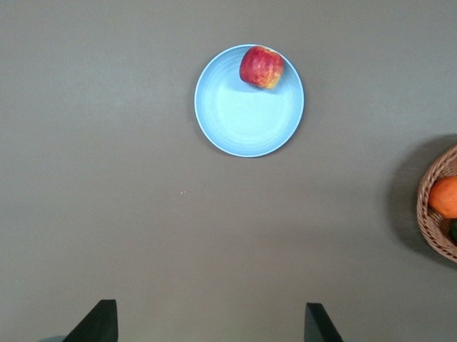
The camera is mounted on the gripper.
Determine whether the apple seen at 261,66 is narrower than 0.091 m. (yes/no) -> yes
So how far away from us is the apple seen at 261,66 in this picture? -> 52.0 cm
